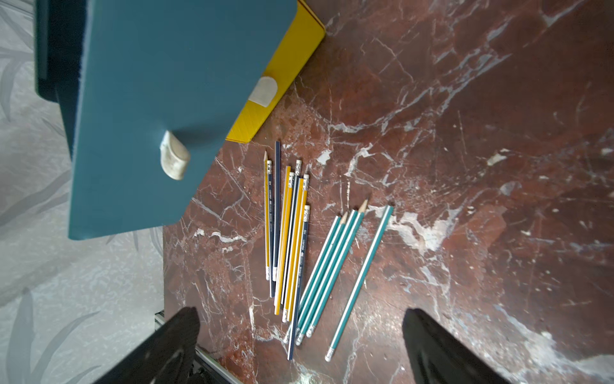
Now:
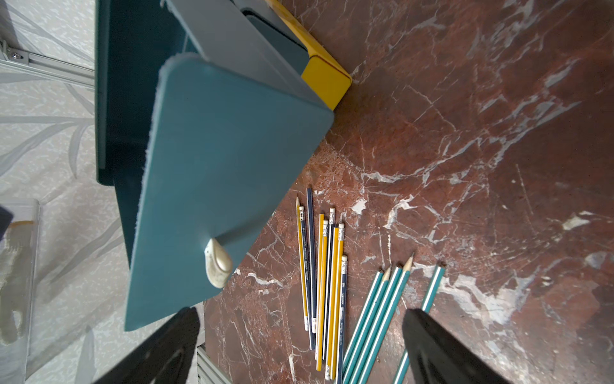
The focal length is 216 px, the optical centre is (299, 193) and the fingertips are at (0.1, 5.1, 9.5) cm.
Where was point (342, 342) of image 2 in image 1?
[299, 285]
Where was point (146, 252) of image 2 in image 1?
[91, 136]
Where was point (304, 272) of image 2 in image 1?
[268, 225]
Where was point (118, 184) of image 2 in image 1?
[63, 100]
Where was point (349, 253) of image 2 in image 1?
[312, 203]
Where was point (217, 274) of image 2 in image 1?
[173, 161]
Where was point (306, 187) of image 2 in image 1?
[275, 141]
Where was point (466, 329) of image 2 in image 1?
[406, 259]
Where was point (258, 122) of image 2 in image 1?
out of view
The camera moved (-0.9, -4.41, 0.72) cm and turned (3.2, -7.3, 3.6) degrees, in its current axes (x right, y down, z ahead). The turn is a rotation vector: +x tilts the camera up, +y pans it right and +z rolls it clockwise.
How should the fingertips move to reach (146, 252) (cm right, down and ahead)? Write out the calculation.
Same point in image 1: (91, 136)
Lens distortion: small
With the camera's turn undone = (91, 136) rotated by (-3.2, 7.3, -3.6) degrees = (138, 165)
Disparity in y = 165 − 252 = -87 px
Pixels from centre = 165 − 193 = -28 px
Depth = (focal length × move down − pixels from centre × move ahead) ÷ disparity = (216 × (-4.41) − (-28) × 0.72) ÷ (-87) = (-952.56 − (-20.16)) ÷ (-87) = -932.4 ÷ (-87) = 10.7 cm
Right of the camera = (x − centre x) × depth ÷ focal length = (146 − 299) × 10.7 ÷ 216 = -7.6 cm
Down from the camera = (y − centre y) × depth ÷ focal length = (252 − 193) × 10.7 ÷ 216 = 2.9 cm
Offset = (right, down, depth) − fingertips = (-7.6, 2.9, 10.7) − (0.1, 5.1, 9.5) = (-7.7, -2.2, 1.2) cm
Between the fingers? no
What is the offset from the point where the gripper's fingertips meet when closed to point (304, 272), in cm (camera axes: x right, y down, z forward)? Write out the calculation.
Same point in image 1: (268, 225)
Lens distortion: small, but non-square pixels can throw off triangulation
Estimated depth ≈ 31.6 cm
Right of the camera ≈ 0.8 cm
Down from the camera ≈ 10.9 cm
Offset = (right, down, depth) − fingertips = (0.8, 10.9, 31.6) − (0.1, 5.1, 9.5) = (0.7, 5.8, 22.1) cm
Between the fingers? no
